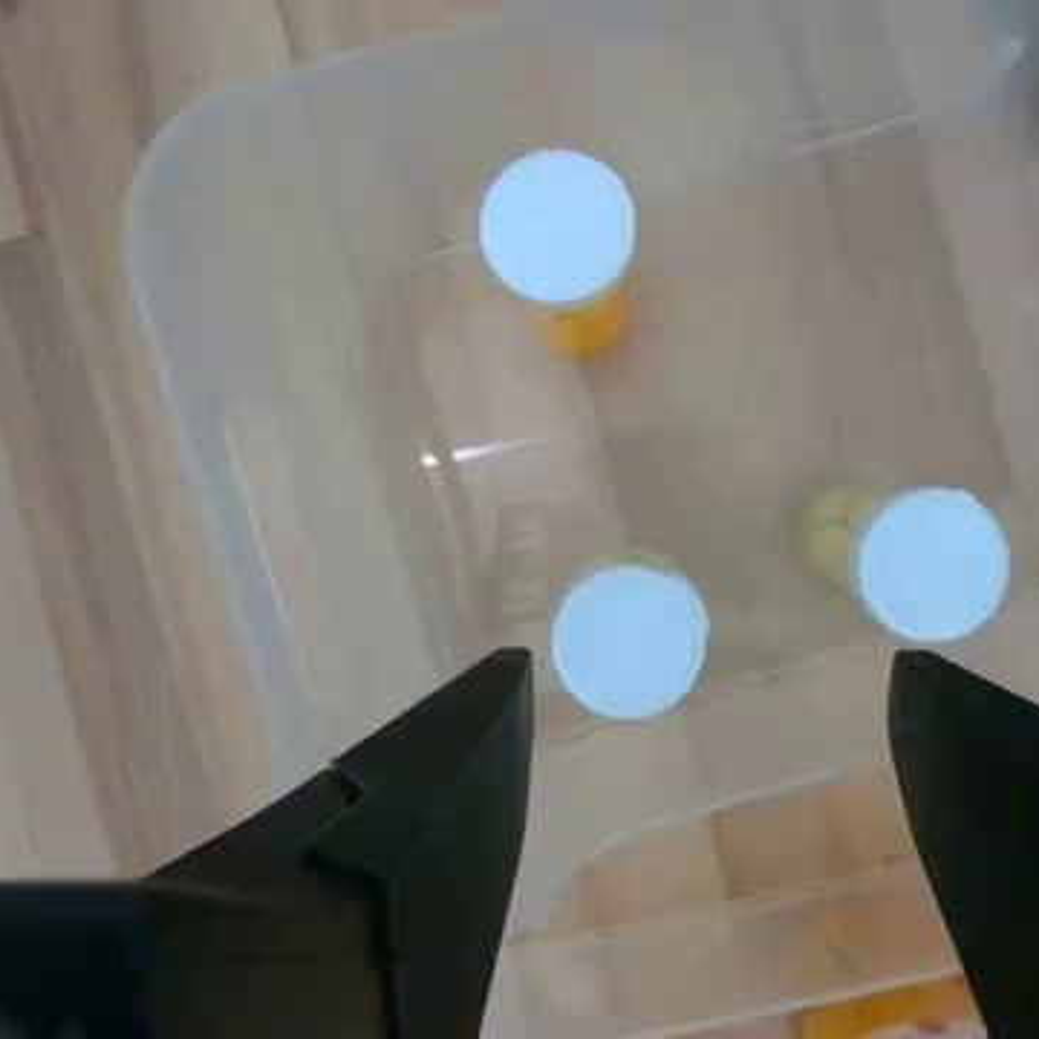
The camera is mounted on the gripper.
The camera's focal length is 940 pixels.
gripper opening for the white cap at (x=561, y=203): 2.5 centimeters
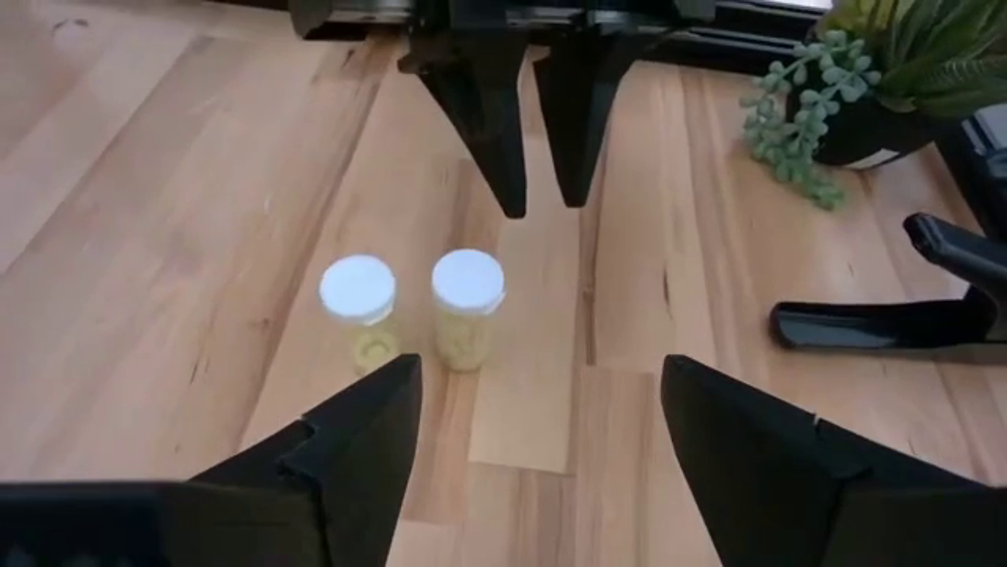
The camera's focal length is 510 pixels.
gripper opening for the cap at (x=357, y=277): 2.6 centimeters
